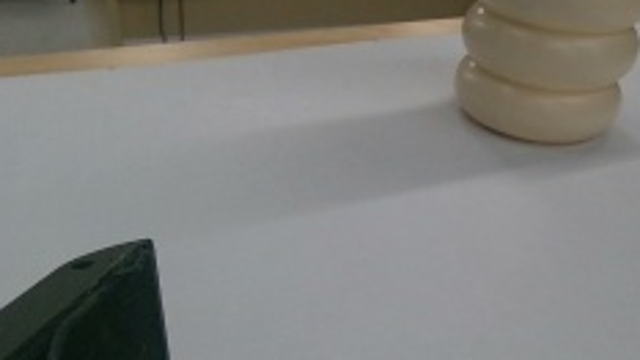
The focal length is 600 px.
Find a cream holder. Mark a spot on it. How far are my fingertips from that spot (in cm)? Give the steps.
Where the fingertips would meet: at (446, 290), depth ≈ 11.4 cm
Cream holder: at (550, 37), depth ≈ 31.7 cm
Forward = object depth − fingertip depth = 31.7 − 11.4 = 20.3 cm
Right of the fingertips ≈ 7.3 cm
Down from the fingertips ≈ -12.1 cm
Distance = √(forward² + right² + down²) = √(20.3² + 7.3² + (-12.1)²) = 24.7 cm
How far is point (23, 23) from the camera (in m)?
2.473
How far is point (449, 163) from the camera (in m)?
0.327
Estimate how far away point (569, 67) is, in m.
0.322
